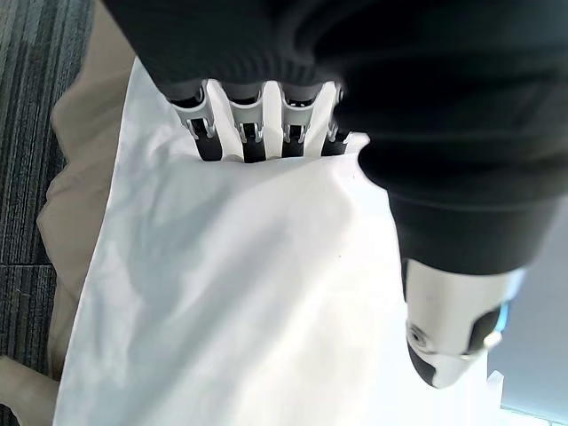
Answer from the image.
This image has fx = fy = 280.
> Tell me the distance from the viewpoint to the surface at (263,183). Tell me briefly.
Roughly 0.171m from the viewpoint.
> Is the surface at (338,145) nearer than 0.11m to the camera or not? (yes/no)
No
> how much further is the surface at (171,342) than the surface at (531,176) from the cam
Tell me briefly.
Just about 0.109m.
